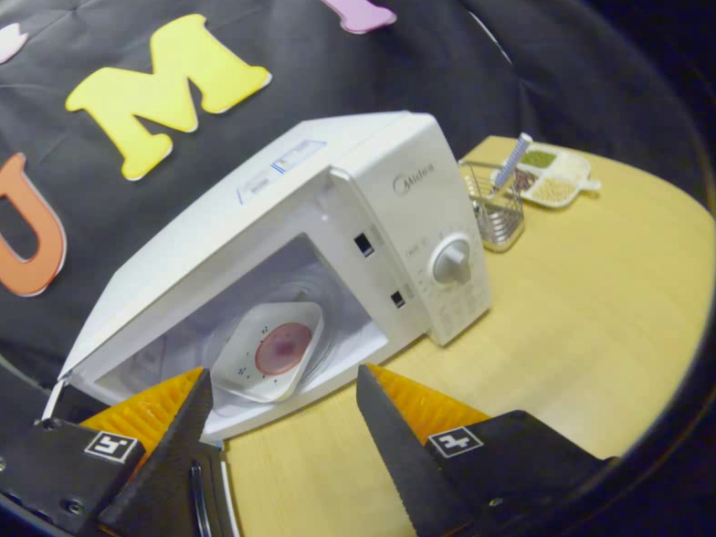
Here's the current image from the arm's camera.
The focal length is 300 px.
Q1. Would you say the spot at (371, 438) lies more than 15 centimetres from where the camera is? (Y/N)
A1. Y

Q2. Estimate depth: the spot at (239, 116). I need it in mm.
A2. 450 millimetres

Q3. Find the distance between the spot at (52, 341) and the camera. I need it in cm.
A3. 40 centimetres

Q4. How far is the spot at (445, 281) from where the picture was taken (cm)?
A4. 24 centimetres

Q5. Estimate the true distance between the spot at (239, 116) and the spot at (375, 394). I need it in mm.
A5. 559 millimetres

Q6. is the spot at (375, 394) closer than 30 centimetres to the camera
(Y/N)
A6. Y

